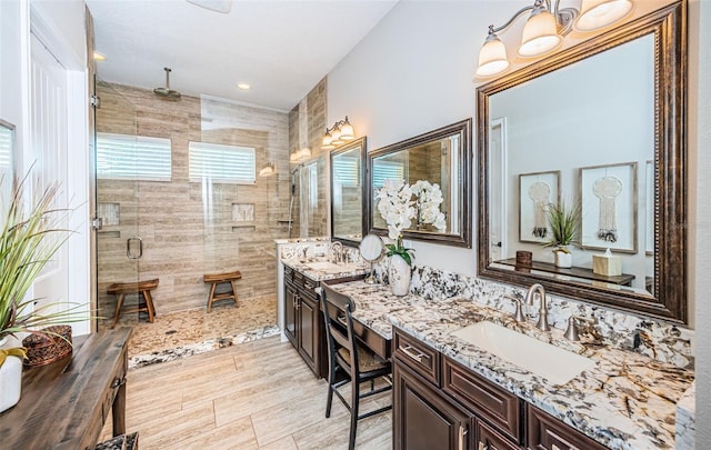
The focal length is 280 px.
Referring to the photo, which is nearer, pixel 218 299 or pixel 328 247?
pixel 328 247

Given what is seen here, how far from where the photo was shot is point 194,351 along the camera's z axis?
2.91m

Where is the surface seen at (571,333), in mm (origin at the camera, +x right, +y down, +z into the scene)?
(856, 431, 1125)

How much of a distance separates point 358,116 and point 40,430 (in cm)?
271

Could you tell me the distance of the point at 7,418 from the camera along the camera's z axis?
34.5 inches

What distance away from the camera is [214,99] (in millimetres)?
3980

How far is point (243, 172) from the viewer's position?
4082mm

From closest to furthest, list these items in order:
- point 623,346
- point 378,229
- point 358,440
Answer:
1. point 623,346
2. point 358,440
3. point 378,229

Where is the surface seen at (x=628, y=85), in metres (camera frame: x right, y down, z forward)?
(1.00, -0.52, 1.05)

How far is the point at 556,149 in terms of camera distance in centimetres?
128

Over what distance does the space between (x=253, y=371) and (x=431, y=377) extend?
200cm

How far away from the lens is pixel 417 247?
207 centimetres

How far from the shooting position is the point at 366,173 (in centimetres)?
261

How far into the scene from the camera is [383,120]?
94.6 inches

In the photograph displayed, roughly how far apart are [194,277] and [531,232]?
4161 mm

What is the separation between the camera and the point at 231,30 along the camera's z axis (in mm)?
2496

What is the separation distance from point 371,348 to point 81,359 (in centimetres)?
133

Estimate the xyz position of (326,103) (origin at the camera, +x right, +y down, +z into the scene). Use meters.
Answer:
(-0.35, -1.44, 3.38)

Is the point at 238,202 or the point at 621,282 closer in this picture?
the point at 621,282

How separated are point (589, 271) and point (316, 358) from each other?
6.56 feet

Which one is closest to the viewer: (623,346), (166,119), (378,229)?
(623,346)

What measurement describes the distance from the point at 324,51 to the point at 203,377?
3.26 metres

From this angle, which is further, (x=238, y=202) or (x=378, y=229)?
(x=238, y=202)
